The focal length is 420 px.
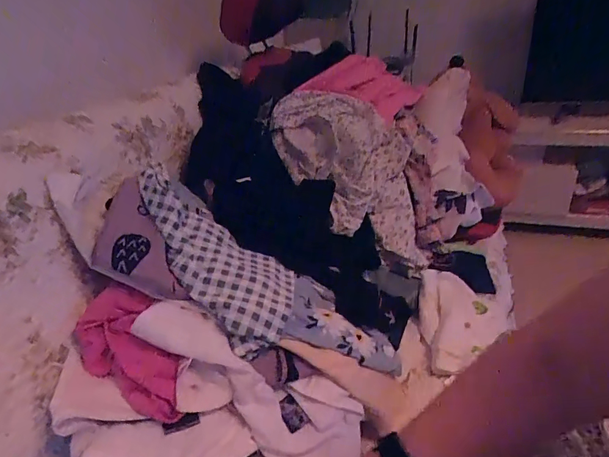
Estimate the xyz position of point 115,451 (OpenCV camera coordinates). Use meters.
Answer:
(-0.198, 0.233, 0.436)

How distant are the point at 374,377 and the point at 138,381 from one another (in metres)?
0.31

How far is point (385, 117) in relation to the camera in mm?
986

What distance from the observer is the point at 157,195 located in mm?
590

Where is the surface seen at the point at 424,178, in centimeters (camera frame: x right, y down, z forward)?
(27.1, -11.4, 94.3)

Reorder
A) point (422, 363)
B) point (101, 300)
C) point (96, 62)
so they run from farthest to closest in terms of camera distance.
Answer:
point (96, 62) → point (422, 363) → point (101, 300)

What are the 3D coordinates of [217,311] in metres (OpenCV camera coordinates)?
(-0.110, 0.104, 0.527)

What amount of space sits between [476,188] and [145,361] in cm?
78.7

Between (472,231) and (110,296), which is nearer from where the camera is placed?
(110,296)

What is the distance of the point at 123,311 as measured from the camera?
0.54 meters

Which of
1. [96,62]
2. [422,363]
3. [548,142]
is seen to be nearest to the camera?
[422,363]

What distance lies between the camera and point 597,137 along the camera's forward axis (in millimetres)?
1693

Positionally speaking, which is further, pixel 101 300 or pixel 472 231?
pixel 472 231

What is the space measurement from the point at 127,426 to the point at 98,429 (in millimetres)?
30

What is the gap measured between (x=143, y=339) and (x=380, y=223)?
0.53 m

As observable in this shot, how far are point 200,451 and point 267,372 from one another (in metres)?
0.11

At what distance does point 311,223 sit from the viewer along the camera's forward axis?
0.89 meters

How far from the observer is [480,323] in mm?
751

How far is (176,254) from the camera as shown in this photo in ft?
1.81

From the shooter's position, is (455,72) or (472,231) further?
(455,72)

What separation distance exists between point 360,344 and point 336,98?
0.57 metres

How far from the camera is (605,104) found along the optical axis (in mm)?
1910

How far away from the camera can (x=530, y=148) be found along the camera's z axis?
5.410 feet
